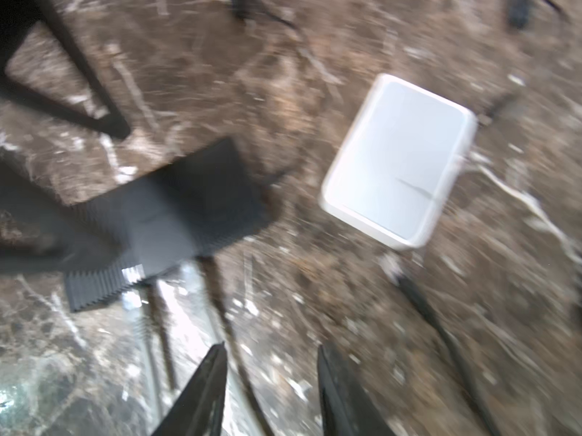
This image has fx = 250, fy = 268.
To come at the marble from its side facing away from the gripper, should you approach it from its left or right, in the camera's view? left
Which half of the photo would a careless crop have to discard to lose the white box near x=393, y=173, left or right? right
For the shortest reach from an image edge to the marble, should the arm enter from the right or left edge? left
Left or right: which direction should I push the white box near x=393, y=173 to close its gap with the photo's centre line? left
